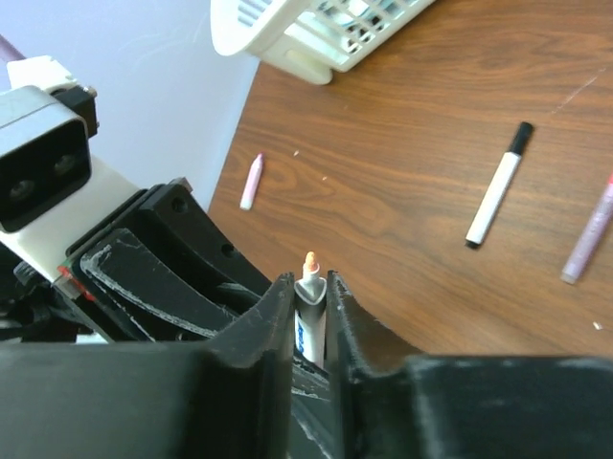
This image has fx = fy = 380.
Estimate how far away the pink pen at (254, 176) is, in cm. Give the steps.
Physical size: about 10.2 cm
Edge pixels: (244, 210), (261, 153)
Size in the image = sqrt((261 - 244)^2 + (210 - 153)^2) = 59 px
Depth = focal length * physical size / size in the image = 380 * 10.2 / 59 = 65.7 cm
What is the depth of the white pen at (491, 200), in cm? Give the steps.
Physical size: about 12.3 cm
Edge pixels: (470, 247), (528, 122)
Size in the image = sqrt((528 - 470)^2 + (247 - 122)^2) = 138 px
Depth = focal length * physical size / size in the image = 380 * 12.3 / 138 = 33.9 cm
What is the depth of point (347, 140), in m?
0.510
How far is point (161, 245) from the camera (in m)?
0.176
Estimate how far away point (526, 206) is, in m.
0.328
